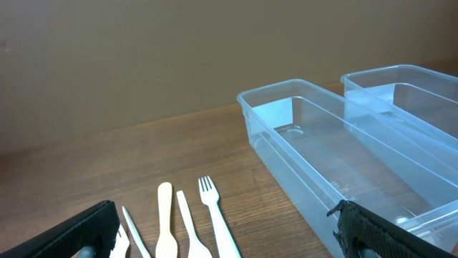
1. If the container at (330, 155) must leave the photo by the nearest side, which way does it travel, right or left?
right
2. With y growing downward, would a filter keeping objects whose y is greater than the y of the white plastic utensil at (166, 246) keep the white fork at (209, 188)?
no
3. Swinging the camera to the left, is the container at (330, 155) lost from view earlier or later than the middle of the current shot?
earlier
